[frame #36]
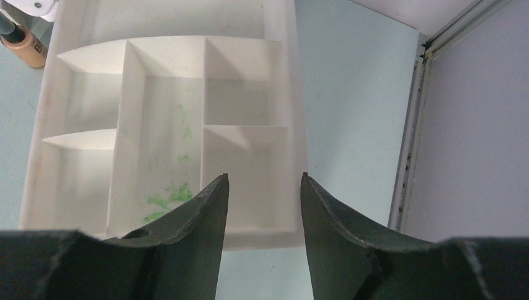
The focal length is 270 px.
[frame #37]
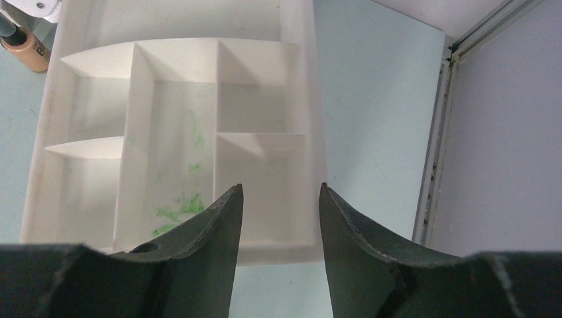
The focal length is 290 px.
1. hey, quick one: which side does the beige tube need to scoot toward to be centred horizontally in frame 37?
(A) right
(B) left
A
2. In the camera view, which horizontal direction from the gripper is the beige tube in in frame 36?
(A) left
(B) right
A
